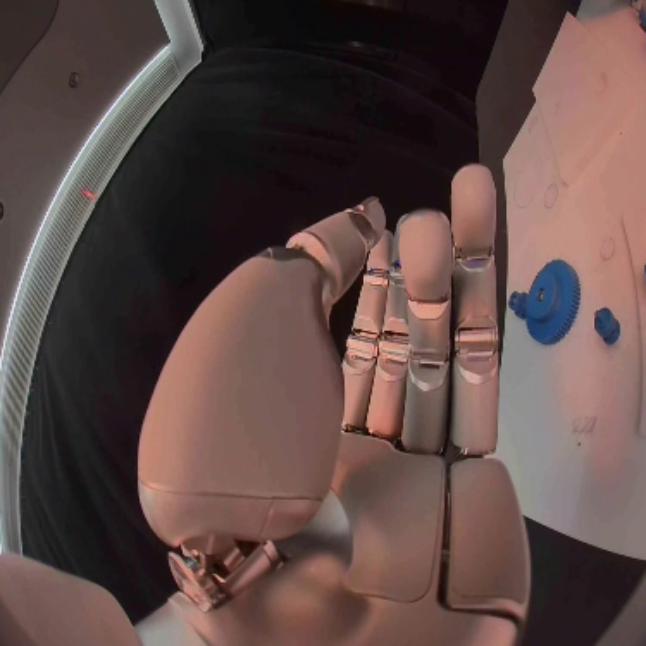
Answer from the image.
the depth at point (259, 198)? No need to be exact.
676mm.
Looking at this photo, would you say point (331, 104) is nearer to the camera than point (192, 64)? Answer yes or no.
Yes.
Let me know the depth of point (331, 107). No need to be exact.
731mm.
